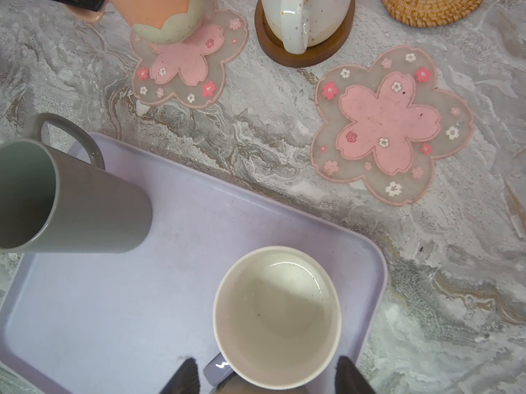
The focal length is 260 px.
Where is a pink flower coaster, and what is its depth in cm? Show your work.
Position in the image: (397, 123)
Edges: (334, 181), (433, 63)
Size in the image = √((433 − 334)² + (181 − 63)²) = 154 px
Real size ≈ 14.9 cm
Depth = focal length × real size / size in the image = 260 × 14.9 / 154 = 25.2 cm
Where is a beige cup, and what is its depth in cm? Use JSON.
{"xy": [276, 303], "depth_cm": 25.2}
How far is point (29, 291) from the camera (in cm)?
30.9
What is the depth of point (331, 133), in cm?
27.0
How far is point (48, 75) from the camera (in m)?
0.351
